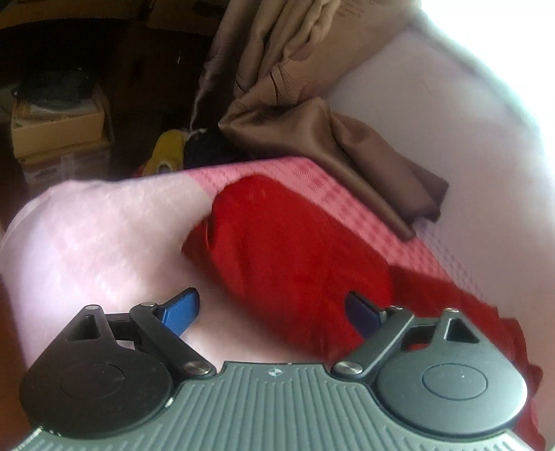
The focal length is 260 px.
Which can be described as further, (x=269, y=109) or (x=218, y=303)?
(x=269, y=109)

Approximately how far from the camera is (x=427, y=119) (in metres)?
0.458

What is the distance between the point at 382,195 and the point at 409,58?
1.168 feet

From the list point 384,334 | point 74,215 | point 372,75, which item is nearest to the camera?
point 384,334

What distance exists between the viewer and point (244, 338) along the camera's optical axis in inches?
5.73

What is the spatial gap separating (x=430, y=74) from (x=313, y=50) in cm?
27.2

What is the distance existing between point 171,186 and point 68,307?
12.2cm

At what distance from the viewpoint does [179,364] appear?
2.38 inches

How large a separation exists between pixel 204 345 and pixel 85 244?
0.099 m

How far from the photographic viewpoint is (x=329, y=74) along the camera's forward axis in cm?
47.2

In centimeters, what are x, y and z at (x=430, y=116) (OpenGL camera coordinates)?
(34.0, 25.3, -45.0)

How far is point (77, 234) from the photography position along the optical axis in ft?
0.430

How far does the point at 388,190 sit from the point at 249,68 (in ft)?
1.169

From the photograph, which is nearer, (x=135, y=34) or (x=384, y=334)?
(x=384, y=334)

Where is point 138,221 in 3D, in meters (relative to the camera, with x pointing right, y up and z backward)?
(-0.097, 0.007, -0.160)

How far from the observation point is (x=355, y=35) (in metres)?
0.403

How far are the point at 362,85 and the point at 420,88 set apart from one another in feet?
0.468

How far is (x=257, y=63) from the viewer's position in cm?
43.6

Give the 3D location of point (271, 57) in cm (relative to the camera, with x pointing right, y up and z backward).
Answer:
(-1.0, 33.5, -41.2)

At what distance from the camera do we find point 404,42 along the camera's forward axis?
1.364ft

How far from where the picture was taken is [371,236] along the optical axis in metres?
0.327

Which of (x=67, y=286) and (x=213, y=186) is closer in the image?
(x=67, y=286)

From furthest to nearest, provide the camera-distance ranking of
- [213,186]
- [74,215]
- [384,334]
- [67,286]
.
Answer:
[213,186]
[74,215]
[67,286]
[384,334]
